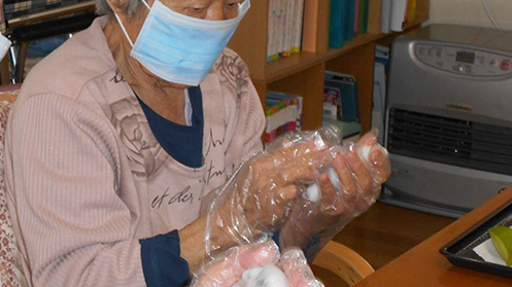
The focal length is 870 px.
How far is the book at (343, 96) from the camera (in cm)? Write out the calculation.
Edge pixels: (341, 73), (341, 120)
Physical size ~ 18.7 cm
Size in the image = 120 - 73 = 47 px
Distance from the camera = focal length * physical size / size in the image = 870 * 18.7 / 47 = 346.1 cm
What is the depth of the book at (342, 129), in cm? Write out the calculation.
Edge pixels: (322, 126), (361, 130)
Physical size ~ 15.0 cm
Size in the image = sqrt((361 - 322)**2 + (130 - 126)**2) = 39 px
Distance from the camera = focal length * physical size / size in the image = 870 * 15.0 / 39 = 334.6 cm
